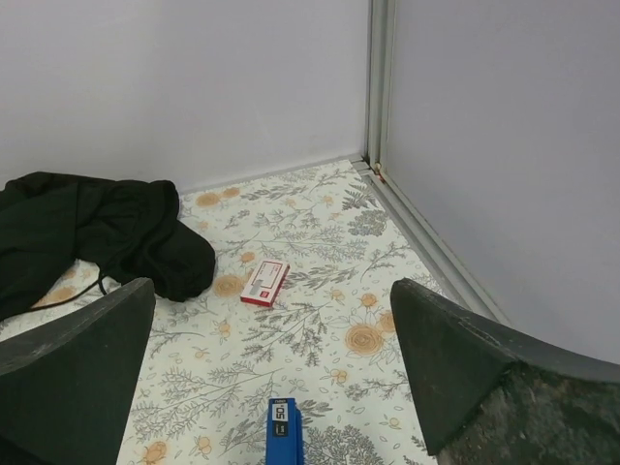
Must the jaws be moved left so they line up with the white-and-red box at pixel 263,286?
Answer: yes
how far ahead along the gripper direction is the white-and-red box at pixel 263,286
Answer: Roughly 199 mm ahead of the tips.
